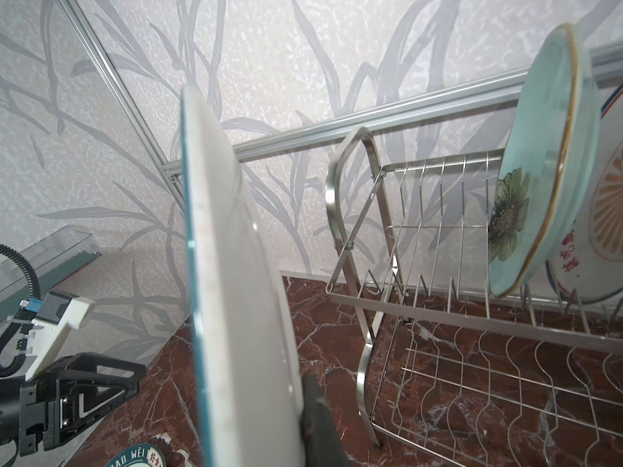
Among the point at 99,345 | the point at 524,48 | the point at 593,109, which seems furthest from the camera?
the point at 99,345

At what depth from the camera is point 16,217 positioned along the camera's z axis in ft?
1.699

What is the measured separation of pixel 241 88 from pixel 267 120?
0.269 feet

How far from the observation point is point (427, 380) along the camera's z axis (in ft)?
1.613

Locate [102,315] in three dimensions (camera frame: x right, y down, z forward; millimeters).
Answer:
(-583, 213, 668)

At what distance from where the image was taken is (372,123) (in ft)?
1.539

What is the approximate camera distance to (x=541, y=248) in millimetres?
179

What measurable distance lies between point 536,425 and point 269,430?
528mm

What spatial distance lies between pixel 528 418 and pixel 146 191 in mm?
974

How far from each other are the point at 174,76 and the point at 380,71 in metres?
0.487

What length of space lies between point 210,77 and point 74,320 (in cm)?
52.1

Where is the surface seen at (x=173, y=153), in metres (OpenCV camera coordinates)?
(-0.425, -0.229, 0.762)

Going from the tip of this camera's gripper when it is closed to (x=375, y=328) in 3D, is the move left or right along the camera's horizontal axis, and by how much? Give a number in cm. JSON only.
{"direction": "right", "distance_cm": 10.7}

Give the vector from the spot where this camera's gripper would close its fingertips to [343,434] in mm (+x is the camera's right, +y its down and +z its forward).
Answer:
(63, 271, 362)

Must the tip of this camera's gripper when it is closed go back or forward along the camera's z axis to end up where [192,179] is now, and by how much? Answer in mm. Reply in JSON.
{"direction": "back", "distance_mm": 37}

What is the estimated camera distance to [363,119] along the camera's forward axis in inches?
18.40

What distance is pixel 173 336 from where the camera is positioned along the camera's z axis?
75.7 centimetres

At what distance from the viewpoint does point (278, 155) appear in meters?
0.628

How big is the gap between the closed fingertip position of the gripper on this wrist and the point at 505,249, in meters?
0.289

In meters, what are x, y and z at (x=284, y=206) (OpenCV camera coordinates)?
(-0.078, -0.068, 0.717)

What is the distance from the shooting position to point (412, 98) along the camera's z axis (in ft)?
1.437

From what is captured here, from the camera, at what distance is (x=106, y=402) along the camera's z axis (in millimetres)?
280

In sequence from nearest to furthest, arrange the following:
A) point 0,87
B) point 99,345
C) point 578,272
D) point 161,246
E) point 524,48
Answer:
point 578,272 < point 524,48 < point 0,87 < point 99,345 < point 161,246

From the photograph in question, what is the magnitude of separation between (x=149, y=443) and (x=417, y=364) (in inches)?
22.73

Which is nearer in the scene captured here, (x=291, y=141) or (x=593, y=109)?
(x=593, y=109)

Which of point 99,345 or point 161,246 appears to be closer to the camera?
point 99,345

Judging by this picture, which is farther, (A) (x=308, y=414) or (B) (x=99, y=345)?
(B) (x=99, y=345)
